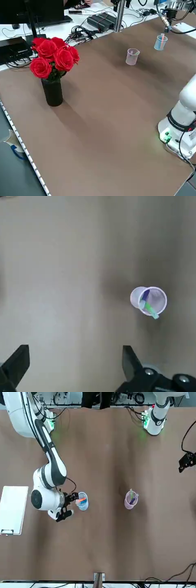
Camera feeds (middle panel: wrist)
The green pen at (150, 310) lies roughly 15.4 inches from the fingertips.
